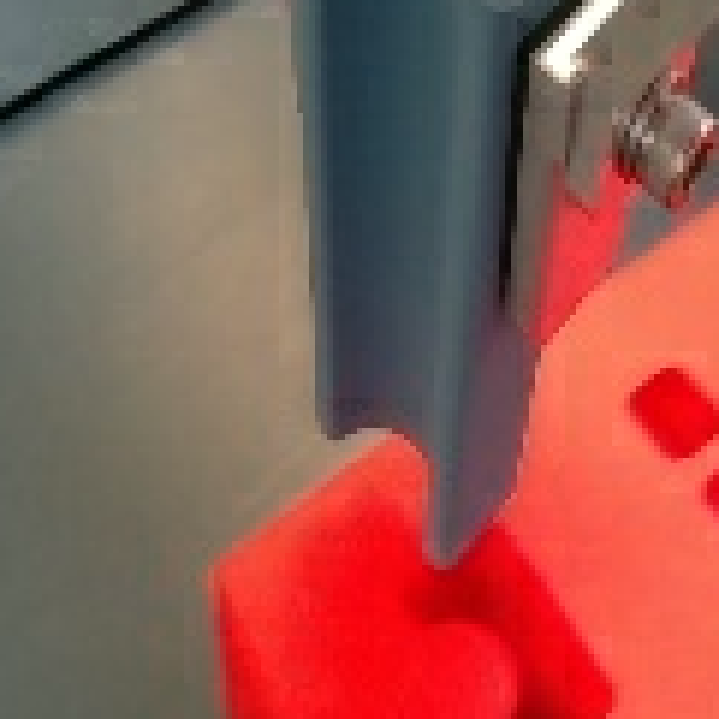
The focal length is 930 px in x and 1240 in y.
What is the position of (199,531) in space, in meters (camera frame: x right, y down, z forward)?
(-0.045, 0.036, 0.263)

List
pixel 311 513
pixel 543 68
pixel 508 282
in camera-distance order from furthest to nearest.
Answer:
1. pixel 311 513
2. pixel 508 282
3. pixel 543 68

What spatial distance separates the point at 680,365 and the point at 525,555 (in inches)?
2.50

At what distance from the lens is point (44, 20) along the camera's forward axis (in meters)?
0.360

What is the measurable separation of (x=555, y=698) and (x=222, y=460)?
0.380 feet

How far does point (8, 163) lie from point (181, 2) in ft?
0.305

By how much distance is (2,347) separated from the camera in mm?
295

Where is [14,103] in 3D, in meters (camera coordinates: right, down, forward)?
(-0.130, -0.073, 0.355)

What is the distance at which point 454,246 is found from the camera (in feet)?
0.417

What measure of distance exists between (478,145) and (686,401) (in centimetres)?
13.9

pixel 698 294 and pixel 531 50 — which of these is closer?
pixel 531 50

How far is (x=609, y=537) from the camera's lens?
0.206 meters

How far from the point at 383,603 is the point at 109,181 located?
0.192m

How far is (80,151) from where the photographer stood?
346 mm

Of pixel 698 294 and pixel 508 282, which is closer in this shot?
pixel 508 282

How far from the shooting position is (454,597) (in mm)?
206

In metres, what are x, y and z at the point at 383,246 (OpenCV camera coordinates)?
(0.004, -0.014, 0.154)

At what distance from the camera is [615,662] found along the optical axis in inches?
7.48

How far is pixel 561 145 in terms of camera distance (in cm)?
10.9

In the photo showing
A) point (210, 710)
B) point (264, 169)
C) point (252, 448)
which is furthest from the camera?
point (264, 169)

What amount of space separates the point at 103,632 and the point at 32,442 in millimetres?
56

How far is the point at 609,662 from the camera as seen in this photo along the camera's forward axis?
19.0 centimetres
